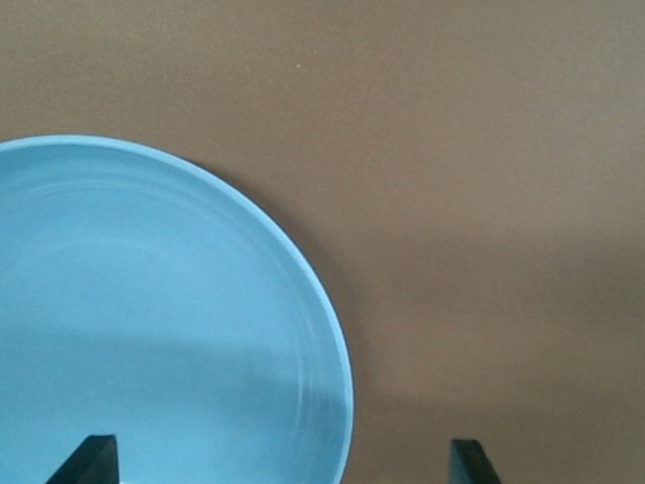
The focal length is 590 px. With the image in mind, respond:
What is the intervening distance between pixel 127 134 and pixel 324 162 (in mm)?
77

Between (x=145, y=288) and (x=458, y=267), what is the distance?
12.4 cm

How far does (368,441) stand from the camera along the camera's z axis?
0.24 metres

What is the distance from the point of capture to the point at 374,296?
23.4 centimetres

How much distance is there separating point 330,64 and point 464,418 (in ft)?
0.50

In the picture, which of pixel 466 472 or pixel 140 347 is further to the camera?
pixel 140 347

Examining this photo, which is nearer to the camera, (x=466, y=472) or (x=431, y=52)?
(x=466, y=472)

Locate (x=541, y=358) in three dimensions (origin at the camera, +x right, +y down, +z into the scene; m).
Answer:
(0.090, 0.048, 0.237)

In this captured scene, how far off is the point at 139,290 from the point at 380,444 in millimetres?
118

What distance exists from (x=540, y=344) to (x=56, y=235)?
19.7 centimetres

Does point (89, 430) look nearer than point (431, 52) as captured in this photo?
No

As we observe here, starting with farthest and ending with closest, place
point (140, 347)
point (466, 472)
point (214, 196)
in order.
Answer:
point (140, 347) → point (214, 196) → point (466, 472)

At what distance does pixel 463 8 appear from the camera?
0.21m

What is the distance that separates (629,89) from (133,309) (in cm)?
21.0

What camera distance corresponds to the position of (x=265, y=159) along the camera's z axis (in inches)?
8.85

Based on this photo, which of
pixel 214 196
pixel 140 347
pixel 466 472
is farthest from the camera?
pixel 140 347

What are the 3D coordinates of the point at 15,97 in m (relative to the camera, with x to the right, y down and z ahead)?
(-0.117, -0.055, 0.222)

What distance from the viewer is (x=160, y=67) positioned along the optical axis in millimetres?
219

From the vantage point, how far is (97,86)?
0.725 ft

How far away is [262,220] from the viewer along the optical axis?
20.2cm

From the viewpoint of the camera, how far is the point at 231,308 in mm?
230

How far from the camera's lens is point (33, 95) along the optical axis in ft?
0.73

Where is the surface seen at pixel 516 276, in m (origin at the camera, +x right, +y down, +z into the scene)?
(0.077, 0.014, 0.232)
